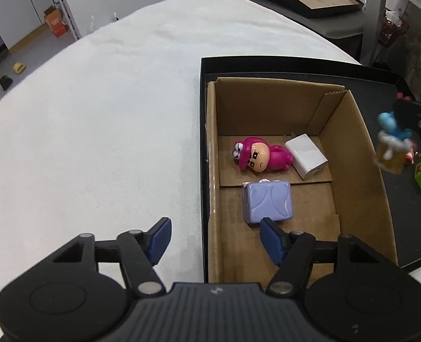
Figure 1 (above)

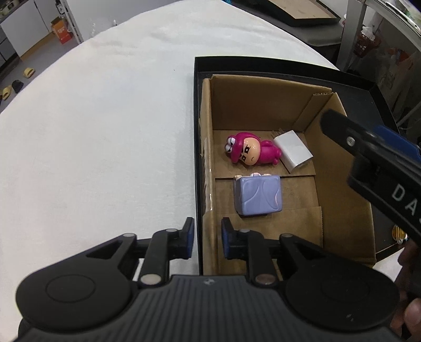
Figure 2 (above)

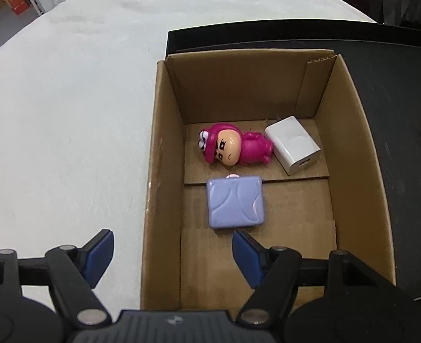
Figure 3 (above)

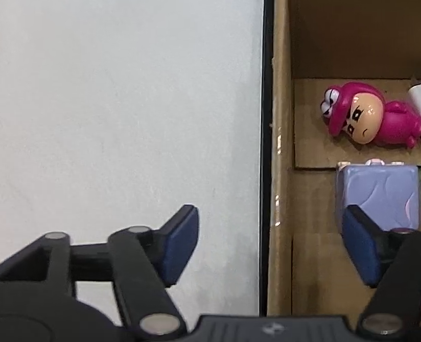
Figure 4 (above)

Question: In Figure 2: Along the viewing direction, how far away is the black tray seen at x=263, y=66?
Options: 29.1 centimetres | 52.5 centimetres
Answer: 29.1 centimetres

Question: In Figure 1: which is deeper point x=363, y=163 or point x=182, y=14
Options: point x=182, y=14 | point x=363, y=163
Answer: point x=182, y=14

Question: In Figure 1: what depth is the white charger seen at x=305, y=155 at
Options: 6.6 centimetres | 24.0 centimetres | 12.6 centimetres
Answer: 24.0 centimetres

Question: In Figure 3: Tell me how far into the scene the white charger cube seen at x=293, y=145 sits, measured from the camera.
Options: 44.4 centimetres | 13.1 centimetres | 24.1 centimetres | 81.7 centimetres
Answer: 24.1 centimetres

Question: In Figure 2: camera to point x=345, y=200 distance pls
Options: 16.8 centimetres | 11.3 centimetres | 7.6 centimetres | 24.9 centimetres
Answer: 16.8 centimetres

